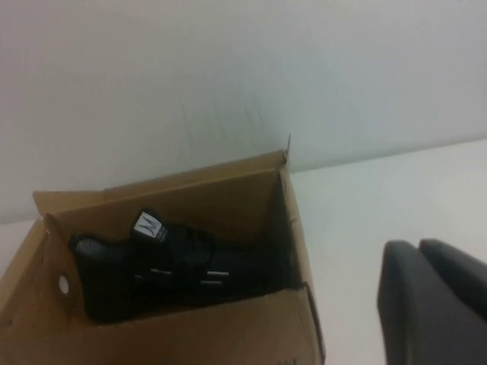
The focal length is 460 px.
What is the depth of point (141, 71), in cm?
69.2
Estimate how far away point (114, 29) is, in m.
0.65
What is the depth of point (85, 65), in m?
0.69
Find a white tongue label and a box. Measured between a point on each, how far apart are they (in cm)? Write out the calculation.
White tongue label: at (148, 224), depth ≈ 54.6 cm
Box: at (240, 199), depth ≈ 58.3 cm
Difference across the image ≈ 11.5 cm
Depth difference = 58.3 − 54.6 = 3.7 cm
Distance = √(difference across the image² + depth difference²) = √(11.5² + 3.7²) = 12.1 cm
